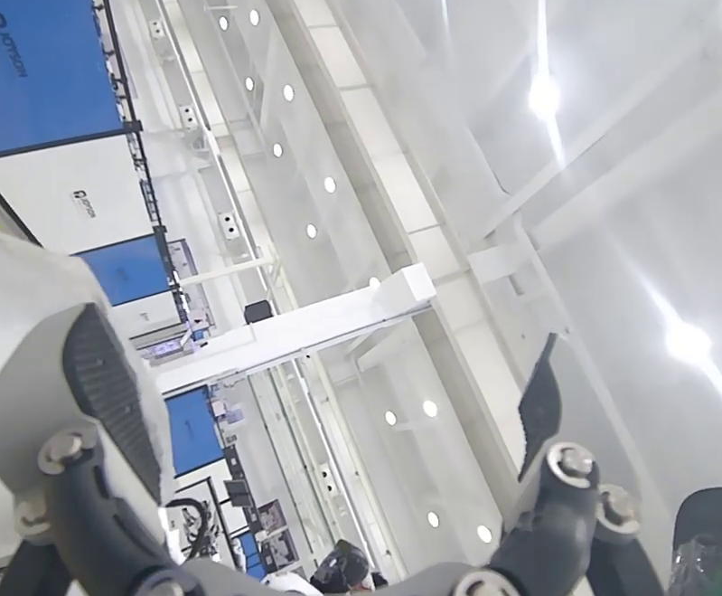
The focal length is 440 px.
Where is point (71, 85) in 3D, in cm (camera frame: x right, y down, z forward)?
(-163.7, -121.3, 230.9)

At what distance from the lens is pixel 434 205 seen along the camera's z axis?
610.8 centimetres

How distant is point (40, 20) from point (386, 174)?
4419 mm

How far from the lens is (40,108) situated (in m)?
2.332

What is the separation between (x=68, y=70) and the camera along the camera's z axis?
2232 mm

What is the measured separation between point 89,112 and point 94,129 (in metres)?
0.145

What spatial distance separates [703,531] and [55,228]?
4078mm

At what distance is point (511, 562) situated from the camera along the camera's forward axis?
6.6cm

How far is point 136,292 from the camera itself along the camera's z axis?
486.8 centimetres

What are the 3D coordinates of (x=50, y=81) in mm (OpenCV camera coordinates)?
(-1715, -1203, 2233)

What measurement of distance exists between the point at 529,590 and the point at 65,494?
76mm

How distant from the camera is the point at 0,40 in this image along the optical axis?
6.272ft

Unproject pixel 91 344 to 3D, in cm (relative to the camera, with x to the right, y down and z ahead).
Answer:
(-6.0, 1.0, 9.0)

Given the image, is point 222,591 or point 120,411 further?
point 120,411

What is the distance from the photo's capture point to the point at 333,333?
5.665 meters

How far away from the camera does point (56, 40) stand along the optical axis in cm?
205.4

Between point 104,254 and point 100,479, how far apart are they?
4536mm

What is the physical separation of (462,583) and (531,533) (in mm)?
18

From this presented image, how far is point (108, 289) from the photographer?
448.6 cm
